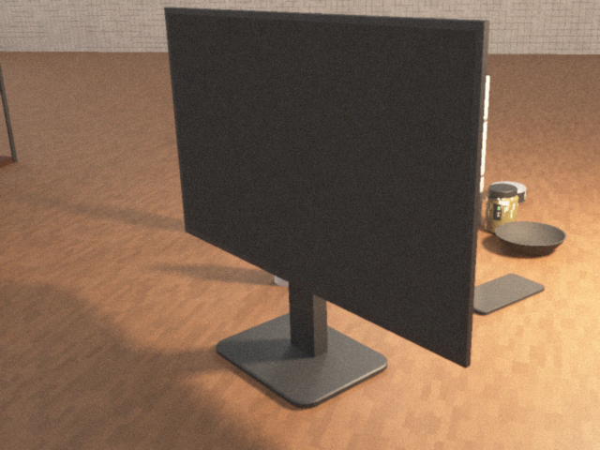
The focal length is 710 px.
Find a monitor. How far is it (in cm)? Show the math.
Pixel: (335, 178)
Edges: (310, 407), (327, 13)
Size in pixels = sqrt((327 - 310)^2 + (407 - 13)^2) = 394 px
Real size ≈ 48.8 cm
Distance = focal length * real size / size in pixels = 710 * 48.8 / 394 = 87.9 cm
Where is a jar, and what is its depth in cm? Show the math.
Pixel: (501, 205)
Edges: (500, 224), (503, 183)
Size in pixels = sqrt((503 - 500)^2 + (224 - 183)^2) = 41 px
Real size ≈ 8.6 cm
Distance = focal length * real size / size in pixels = 710 * 8.6 / 41 = 148.9 cm
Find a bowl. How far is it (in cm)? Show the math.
Pixel: (530, 236)
Edges: (499, 238), (565, 238)
Size in pixels = 565 - 499 = 66 px
Real size ≈ 12.4 cm
Distance = focal length * real size / size in pixels = 710 * 12.4 / 66 = 133.4 cm
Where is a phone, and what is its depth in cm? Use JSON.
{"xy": [503, 292], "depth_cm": 119.7}
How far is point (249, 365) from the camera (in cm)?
100.4
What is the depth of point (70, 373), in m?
1.017
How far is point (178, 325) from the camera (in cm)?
114.3
